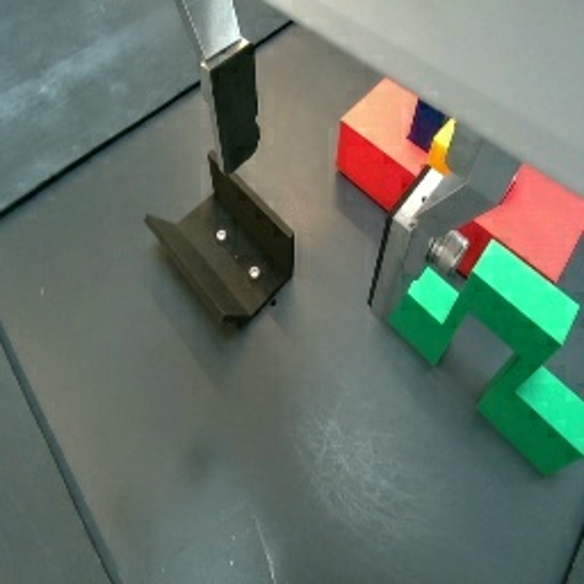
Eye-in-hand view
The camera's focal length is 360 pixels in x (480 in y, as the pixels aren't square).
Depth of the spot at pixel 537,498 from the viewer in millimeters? ~271 millimetres.
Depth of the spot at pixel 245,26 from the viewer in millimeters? ~525 millimetres.
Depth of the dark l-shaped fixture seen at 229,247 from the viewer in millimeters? ~366 millimetres.
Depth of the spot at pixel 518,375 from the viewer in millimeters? ~250 millimetres.
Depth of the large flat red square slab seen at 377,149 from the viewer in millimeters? ~362 millimetres.
